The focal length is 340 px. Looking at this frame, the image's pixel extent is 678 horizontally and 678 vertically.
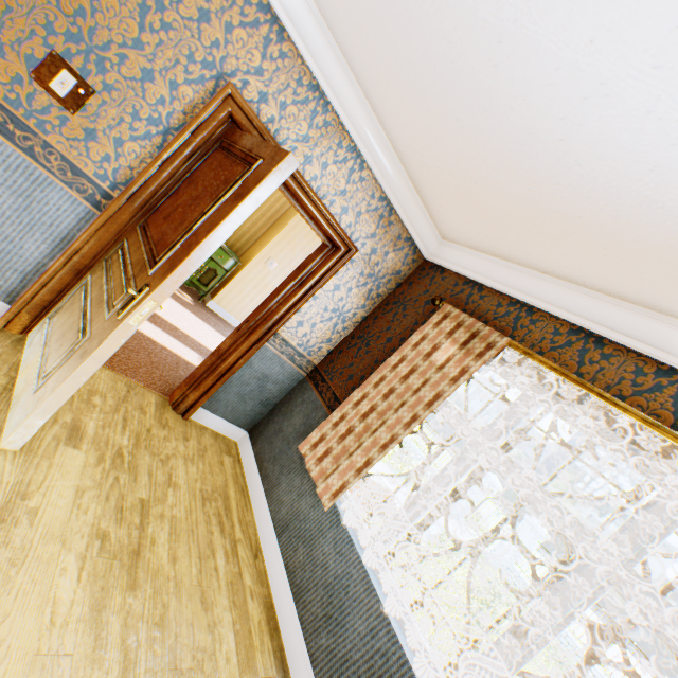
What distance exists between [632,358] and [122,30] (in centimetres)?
373

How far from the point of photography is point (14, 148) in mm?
2141

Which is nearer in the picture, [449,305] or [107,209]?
[107,209]

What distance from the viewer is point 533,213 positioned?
7.23 ft

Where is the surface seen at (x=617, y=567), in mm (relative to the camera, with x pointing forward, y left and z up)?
(1686, -1383, -1135)

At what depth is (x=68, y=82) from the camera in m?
2.10

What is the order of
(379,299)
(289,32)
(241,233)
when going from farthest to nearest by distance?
1. (241,233)
2. (379,299)
3. (289,32)

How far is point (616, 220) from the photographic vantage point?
1760mm

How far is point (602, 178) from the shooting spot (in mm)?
1639

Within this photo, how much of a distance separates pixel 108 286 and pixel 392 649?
2825 mm

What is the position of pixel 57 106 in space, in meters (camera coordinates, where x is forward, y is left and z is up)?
(2.13, 1.77, 1.46)

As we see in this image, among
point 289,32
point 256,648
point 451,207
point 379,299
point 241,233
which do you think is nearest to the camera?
point 256,648

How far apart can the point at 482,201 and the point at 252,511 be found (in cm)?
329

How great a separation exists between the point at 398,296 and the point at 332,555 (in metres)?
2.50

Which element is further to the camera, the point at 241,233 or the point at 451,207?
the point at 241,233

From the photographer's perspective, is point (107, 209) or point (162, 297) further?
point (107, 209)

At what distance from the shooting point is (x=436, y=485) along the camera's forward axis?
2420 millimetres

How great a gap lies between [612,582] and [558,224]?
77.3 inches

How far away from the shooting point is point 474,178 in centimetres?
241

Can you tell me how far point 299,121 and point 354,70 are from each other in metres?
0.54

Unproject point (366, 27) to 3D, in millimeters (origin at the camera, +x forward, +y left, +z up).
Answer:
(2100, -167, 1932)

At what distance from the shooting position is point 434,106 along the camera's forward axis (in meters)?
2.16

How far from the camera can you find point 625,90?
4.23 feet
